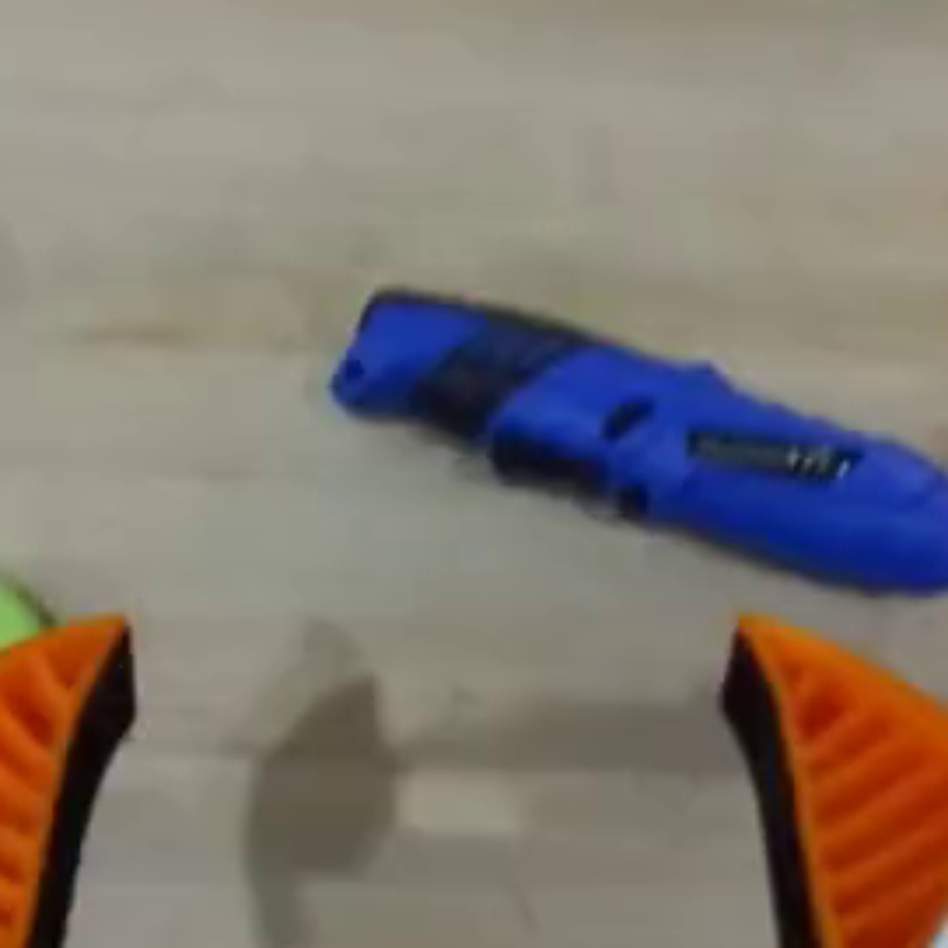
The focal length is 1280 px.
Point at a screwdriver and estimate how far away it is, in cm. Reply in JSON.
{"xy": [673, 449], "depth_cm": 37.9}
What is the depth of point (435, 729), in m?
0.41
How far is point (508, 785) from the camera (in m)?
0.40
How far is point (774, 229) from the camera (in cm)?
44.0
